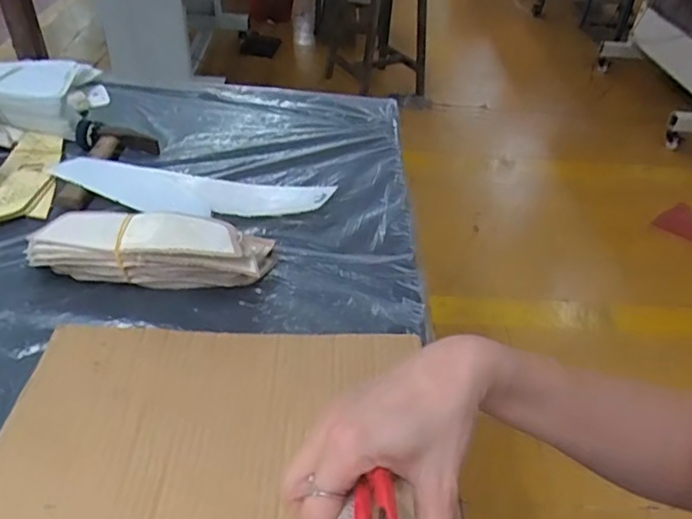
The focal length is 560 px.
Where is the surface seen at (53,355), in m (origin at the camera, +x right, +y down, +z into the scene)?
(-0.216, 0.071, 0.412)

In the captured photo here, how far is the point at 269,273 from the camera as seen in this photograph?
0.504m

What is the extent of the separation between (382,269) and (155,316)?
198 mm

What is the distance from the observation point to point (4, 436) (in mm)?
365

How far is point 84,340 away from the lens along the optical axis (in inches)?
16.79

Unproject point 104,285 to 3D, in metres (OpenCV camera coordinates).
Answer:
(-0.204, 0.022, 0.470)

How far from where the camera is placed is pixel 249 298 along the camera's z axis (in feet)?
1.562

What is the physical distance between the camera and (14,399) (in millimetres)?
388

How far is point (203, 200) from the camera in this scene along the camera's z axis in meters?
0.552

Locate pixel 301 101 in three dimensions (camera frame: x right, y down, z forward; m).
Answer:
(-0.061, -0.216, 0.760)

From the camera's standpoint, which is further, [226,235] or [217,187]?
[217,187]

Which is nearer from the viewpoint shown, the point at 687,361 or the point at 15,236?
the point at 15,236

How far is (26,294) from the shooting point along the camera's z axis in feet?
1.501

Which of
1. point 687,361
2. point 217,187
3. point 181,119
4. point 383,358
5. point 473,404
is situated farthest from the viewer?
point 687,361

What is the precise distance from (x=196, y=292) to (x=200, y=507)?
0.186m

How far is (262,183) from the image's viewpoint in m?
0.597

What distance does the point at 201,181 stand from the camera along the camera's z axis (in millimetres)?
587

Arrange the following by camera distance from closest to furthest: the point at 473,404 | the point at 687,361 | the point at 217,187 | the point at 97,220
1. the point at 473,404
2. the point at 97,220
3. the point at 217,187
4. the point at 687,361

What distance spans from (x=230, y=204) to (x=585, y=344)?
1.300 metres

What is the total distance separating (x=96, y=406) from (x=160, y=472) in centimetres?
7.1

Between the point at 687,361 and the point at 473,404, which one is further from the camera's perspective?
the point at 687,361

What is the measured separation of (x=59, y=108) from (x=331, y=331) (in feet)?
1.307

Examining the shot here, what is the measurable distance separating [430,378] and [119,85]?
2.128ft
